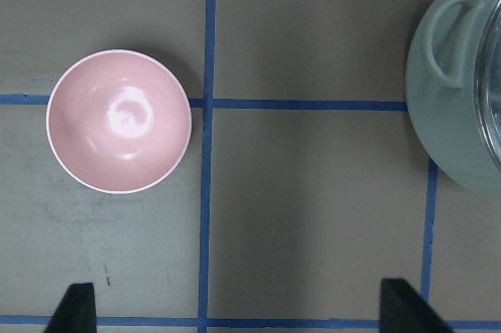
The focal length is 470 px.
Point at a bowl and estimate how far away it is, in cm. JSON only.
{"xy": [119, 120], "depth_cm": 48.1}
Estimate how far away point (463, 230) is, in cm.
49.9
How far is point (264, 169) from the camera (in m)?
0.493
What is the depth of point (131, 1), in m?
0.477
